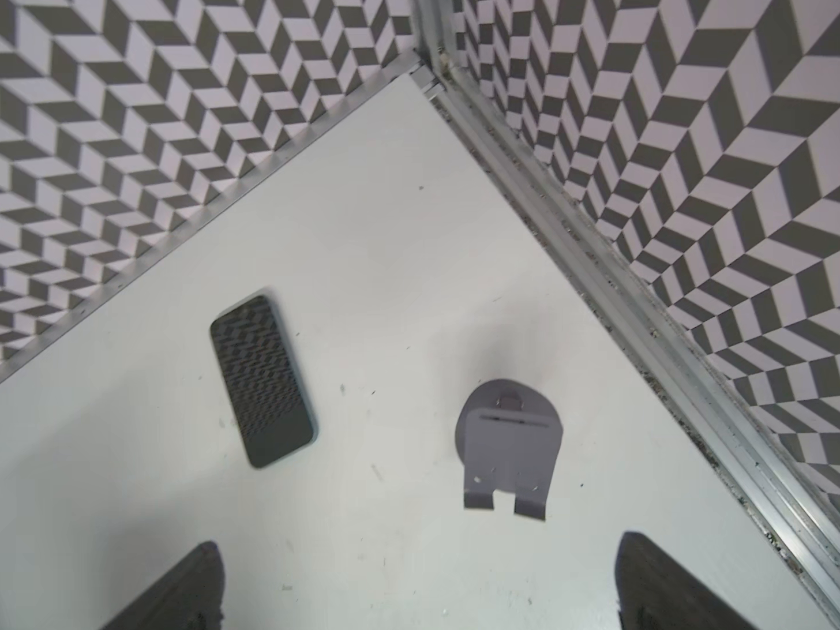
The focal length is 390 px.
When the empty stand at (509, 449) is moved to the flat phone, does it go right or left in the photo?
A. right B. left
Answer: B
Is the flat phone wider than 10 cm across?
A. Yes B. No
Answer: B
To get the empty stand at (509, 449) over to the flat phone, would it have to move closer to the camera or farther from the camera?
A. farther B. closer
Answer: A
